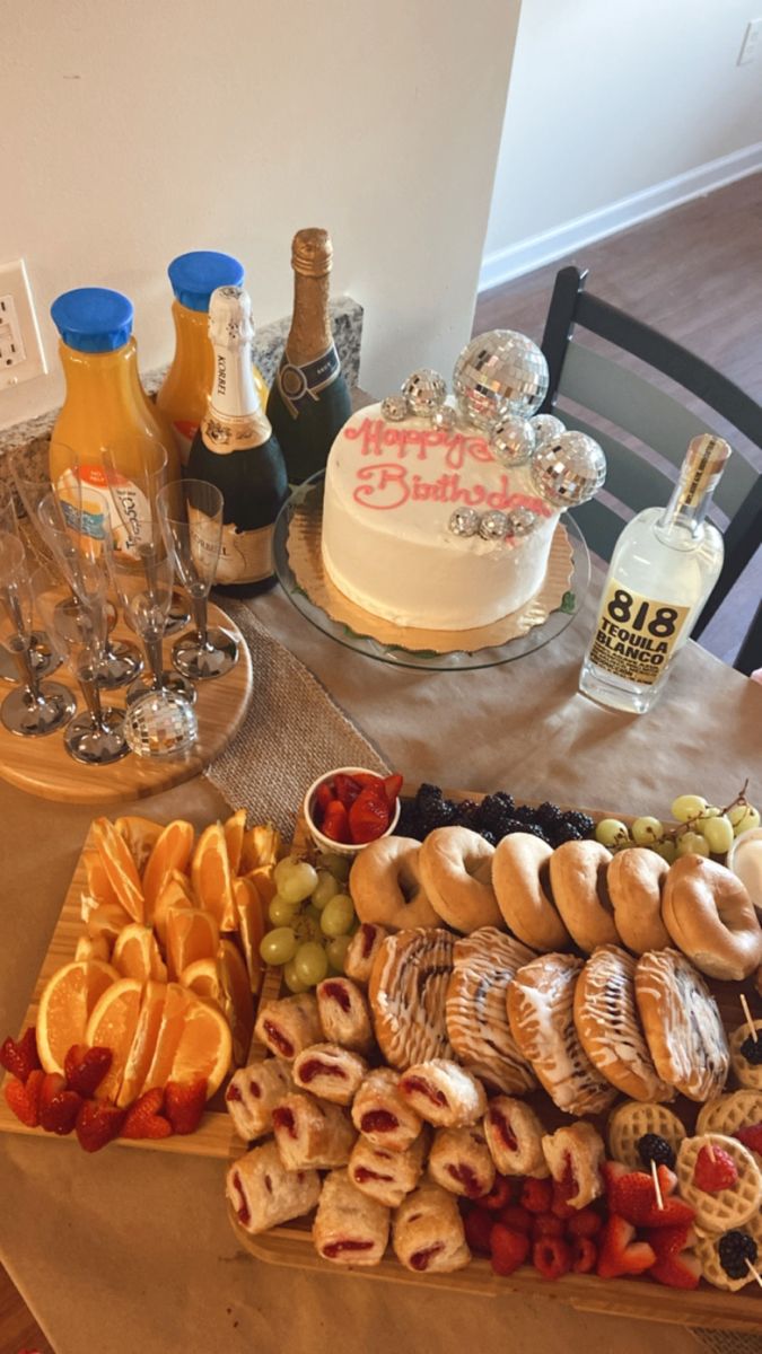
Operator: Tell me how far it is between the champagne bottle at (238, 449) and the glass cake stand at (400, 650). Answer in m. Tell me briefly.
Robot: Around 0.2 m.
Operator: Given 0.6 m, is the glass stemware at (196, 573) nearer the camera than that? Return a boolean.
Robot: False
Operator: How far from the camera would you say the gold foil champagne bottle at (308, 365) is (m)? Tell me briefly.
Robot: About 1.4 m.
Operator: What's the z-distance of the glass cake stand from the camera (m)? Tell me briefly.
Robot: Roughly 1.3 m.
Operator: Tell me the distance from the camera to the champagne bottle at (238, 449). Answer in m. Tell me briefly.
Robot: 1.3 m from the camera.
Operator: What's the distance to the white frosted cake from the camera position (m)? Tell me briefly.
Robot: Its depth is about 1.3 m.
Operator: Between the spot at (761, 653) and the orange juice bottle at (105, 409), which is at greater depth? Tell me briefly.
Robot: The spot at (761, 653) sits farther back.
